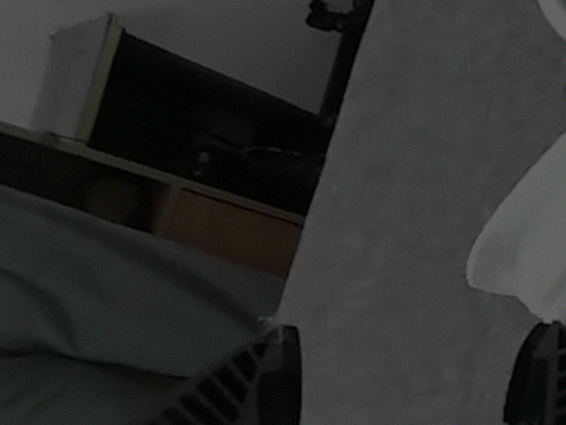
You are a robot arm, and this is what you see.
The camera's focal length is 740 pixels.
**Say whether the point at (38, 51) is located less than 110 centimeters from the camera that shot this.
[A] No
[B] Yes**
[A]

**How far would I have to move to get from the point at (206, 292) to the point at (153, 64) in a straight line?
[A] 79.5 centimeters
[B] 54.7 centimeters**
[A]

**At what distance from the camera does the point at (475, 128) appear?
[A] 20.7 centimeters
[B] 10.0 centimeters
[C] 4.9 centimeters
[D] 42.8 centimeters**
[D]

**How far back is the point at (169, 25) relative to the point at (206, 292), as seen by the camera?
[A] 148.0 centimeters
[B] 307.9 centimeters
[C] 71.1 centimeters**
[C]

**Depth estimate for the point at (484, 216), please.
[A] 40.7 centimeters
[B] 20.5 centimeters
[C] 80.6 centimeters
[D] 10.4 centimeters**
[A]

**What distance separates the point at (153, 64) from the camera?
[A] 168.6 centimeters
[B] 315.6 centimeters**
[A]

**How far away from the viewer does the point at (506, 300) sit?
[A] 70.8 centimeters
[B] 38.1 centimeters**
[B]

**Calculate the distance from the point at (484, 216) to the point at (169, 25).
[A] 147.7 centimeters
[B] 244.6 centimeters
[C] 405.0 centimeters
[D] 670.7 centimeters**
[A]

